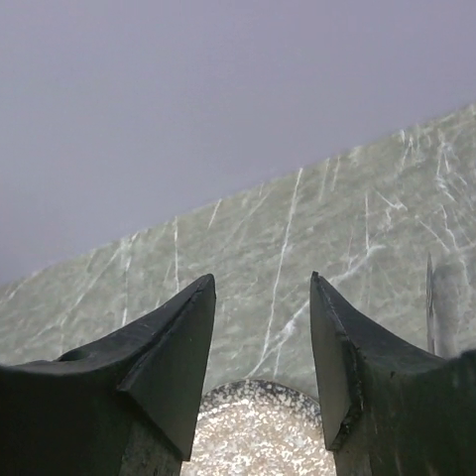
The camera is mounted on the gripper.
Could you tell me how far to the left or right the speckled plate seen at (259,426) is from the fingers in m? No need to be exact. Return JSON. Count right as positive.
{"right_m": -0.01}
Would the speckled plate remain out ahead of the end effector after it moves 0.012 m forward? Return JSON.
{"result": true}
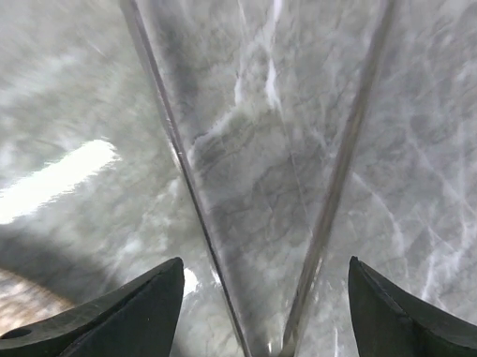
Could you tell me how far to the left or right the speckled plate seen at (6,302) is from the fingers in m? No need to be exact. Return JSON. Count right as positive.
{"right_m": -0.12}
